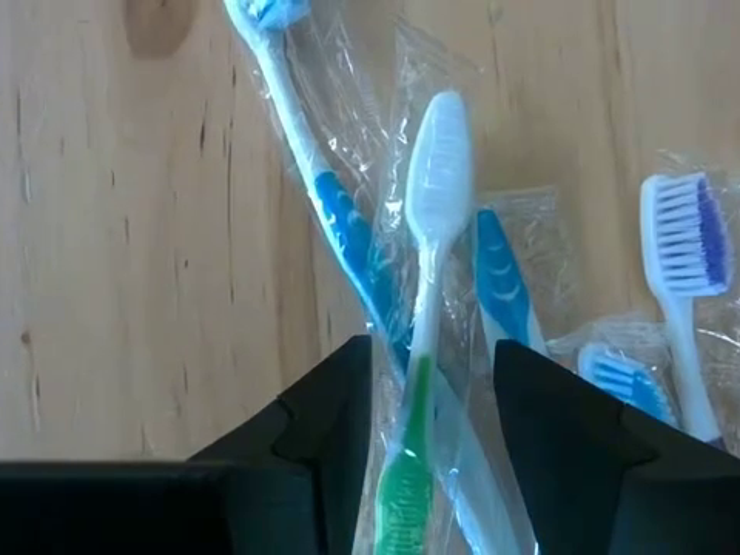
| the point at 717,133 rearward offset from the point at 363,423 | 3.7 cm |
